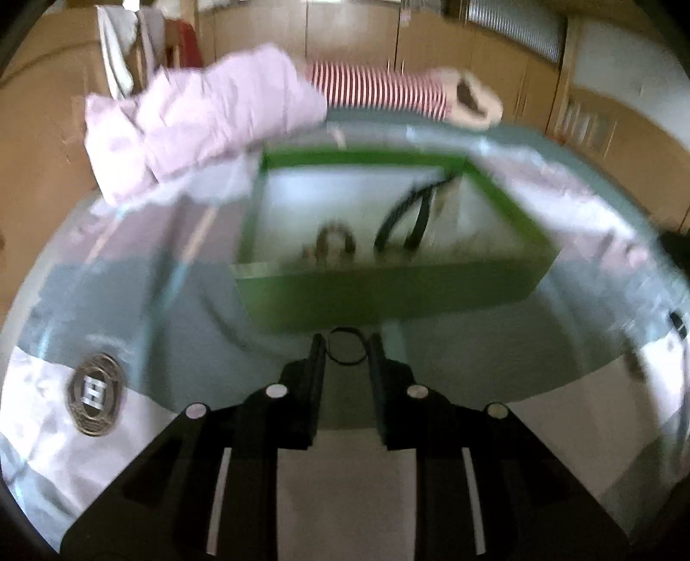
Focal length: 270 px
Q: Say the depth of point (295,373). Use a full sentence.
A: Point (295,373) lies at roughly 3.5 inches from the camera.
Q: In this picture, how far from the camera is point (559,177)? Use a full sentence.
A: The image puts point (559,177) at a depth of 21.1 inches.
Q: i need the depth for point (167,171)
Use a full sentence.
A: The camera depth at point (167,171) is 14.2 inches.
